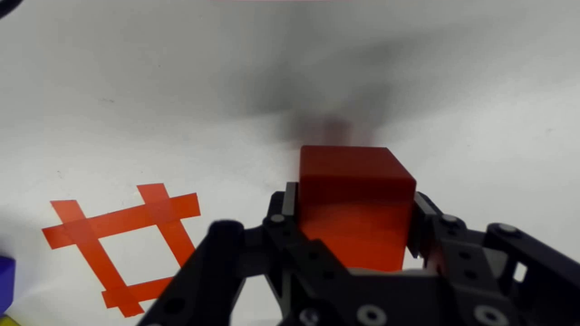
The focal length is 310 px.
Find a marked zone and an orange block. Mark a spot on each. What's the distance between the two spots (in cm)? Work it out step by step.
Marked zone: at (121, 222), depth ≈ 22.3 cm
Orange block: at (357, 215), depth ≈ 13.9 cm
Gap across the image ≈ 15.1 cm
Depth gap = 22.3 - 13.9 = 8.4 cm
Distance = √(gap across the image² + depth gap²) = √(15.1² + 8.4²) = 17.3 cm
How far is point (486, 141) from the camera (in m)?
0.200
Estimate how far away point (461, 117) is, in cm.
19.4
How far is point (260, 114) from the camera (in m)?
0.192
